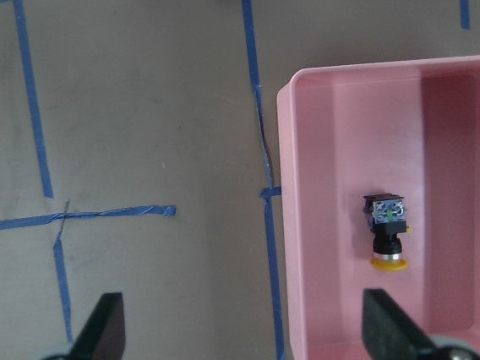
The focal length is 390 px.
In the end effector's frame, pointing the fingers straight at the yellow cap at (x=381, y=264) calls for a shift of 16.6 centimetres to the right and 8.1 centimetres down.
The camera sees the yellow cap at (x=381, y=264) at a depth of 41.5 centimetres.
